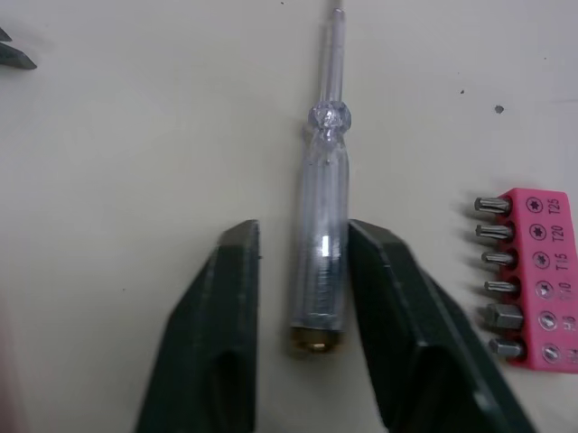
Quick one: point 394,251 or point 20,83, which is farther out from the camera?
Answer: Point 20,83 lies farther out.
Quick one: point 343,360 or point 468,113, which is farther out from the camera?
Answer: Point 468,113 lies farther out.
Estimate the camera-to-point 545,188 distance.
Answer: I'd estimate 10.7 cm.
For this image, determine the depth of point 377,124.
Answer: It's roughly 11.2 cm from the lens.
